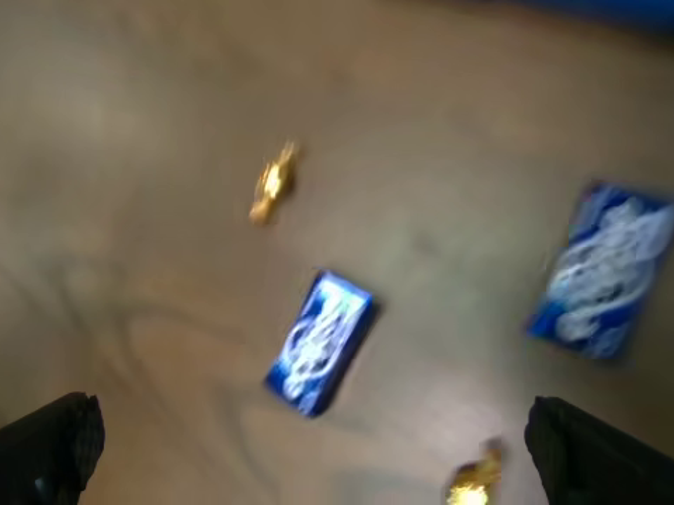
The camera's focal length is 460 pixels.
One person says the gold-wrapped candy at pixel (x=275, y=180) is left of the blue candy packet at pixel (x=625, y=223) in the camera view; another says right. Which word did the mistaken person use: left or right? -> Right.
If I put my fingers on the right side of the gold-wrapped candy at pixel (x=275, y=180), from the camera's view, are they between the gold-wrapped candy at pixel (x=275, y=180) and the blue candy packet at pixel (x=625, y=223)? -> Yes.
